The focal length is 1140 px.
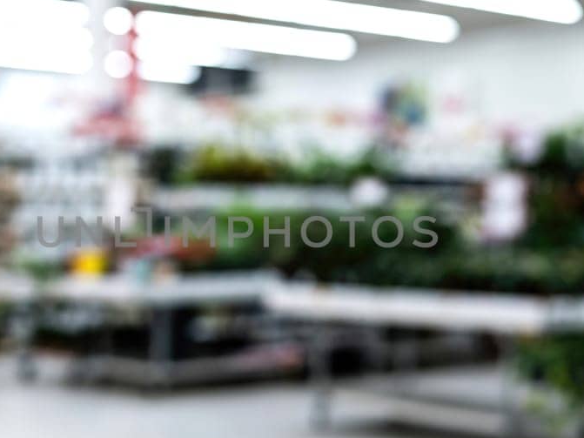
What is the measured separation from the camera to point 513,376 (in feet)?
20.5

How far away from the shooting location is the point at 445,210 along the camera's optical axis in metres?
8.74

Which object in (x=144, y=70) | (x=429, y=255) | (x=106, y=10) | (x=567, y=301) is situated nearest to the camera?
(x=567, y=301)

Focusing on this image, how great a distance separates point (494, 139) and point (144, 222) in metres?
4.52

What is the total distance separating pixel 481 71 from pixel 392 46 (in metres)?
2.04

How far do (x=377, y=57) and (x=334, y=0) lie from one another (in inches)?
383

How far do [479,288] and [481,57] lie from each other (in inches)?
547

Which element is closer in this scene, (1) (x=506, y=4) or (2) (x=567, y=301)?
(2) (x=567, y=301)

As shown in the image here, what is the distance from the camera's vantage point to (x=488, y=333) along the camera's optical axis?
1065 cm

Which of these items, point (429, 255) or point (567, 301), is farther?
point (429, 255)

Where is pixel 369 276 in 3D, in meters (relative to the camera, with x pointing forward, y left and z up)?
(6.56, -0.44, -0.33)

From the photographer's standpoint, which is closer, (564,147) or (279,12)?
(564,147)

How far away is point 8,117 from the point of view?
19.6 m

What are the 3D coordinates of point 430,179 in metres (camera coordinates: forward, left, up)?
(11.53, -1.39, 0.39)

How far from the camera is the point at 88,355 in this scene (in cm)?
856

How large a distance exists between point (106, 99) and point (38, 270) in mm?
1685

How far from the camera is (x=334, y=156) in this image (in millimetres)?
9966

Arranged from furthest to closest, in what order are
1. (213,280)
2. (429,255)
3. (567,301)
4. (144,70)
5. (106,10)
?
(144,70) → (106,10) → (213,280) → (429,255) → (567,301)

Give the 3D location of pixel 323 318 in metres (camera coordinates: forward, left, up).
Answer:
(6.97, -0.19, -0.61)

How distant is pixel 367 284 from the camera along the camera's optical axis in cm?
657

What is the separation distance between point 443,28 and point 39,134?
4.90 metres

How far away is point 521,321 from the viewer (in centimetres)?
568

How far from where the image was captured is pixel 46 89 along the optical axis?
64.7ft
